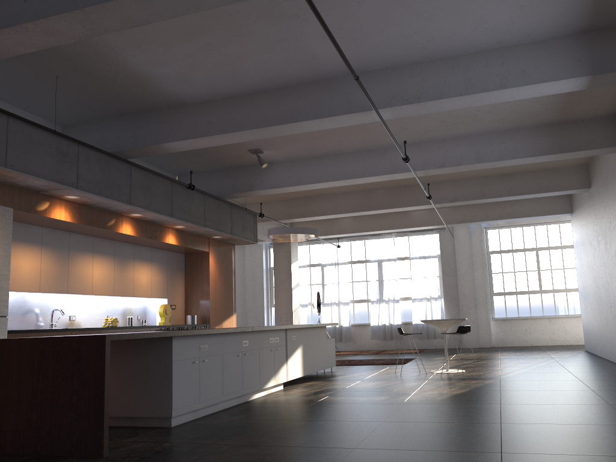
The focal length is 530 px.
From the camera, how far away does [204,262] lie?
10417 mm

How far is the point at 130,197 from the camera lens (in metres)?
7.49

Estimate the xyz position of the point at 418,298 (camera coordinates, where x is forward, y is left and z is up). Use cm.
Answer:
(1716, -285, -179)

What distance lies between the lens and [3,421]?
14.9ft

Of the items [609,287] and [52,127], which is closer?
[52,127]

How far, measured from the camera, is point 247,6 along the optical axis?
199 inches

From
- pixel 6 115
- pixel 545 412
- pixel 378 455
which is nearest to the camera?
pixel 378 455

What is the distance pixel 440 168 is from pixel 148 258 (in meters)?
5.34

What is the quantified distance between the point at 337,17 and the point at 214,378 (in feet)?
13.6

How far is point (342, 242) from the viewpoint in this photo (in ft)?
59.8

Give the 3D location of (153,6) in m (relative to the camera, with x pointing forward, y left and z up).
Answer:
(4.14, 1.38, 1.84)

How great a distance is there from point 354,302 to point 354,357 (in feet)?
11.5

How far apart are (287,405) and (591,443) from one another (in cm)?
353

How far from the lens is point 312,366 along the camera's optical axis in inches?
368

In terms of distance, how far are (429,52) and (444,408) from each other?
3983mm

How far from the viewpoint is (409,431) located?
4.72m

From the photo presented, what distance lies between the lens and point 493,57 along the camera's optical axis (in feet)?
19.8

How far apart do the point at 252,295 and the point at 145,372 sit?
13323mm

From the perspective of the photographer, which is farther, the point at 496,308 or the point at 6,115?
the point at 496,308

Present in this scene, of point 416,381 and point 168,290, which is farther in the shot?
point 168,290

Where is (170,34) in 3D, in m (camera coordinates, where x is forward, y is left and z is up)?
(5.46, 1.64, 2.13)

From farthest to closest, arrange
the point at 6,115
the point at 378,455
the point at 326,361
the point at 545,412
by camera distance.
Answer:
1. the point at 326,361
2. the point at 6,115
3. the point at 545,412
4. the point at 378,455

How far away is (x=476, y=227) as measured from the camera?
1698 centimetres
